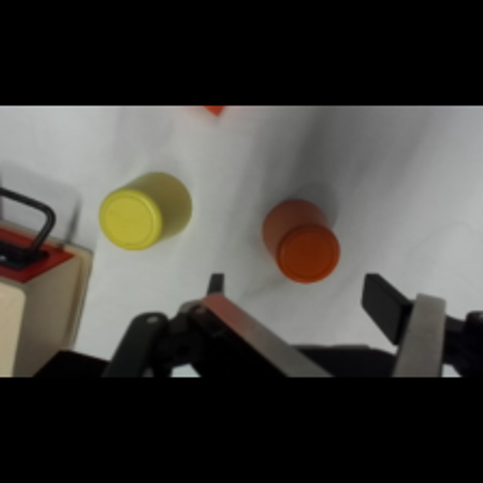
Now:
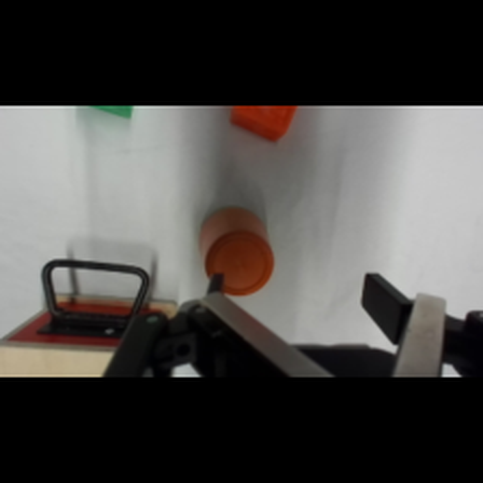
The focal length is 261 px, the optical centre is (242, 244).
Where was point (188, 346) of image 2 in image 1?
on the gripper
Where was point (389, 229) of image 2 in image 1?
hidden
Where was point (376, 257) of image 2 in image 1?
hidden
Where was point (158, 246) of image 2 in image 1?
[83, 193]
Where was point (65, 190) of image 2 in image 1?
out of view
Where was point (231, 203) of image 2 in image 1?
[162, 169]
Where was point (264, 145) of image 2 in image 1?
[205, 117]
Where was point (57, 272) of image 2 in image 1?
out of view
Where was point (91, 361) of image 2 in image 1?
out of view
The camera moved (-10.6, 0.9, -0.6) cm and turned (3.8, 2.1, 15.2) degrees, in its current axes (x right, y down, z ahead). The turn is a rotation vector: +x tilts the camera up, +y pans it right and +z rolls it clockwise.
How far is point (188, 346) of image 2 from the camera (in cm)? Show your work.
Same point in image 1: it moves with the camera, so can't triangulate
Depth: about 10.4 cm
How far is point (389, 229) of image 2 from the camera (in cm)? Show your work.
Same point in image 1: hidden, so can't triangulate
Depth: about 32.2 cm
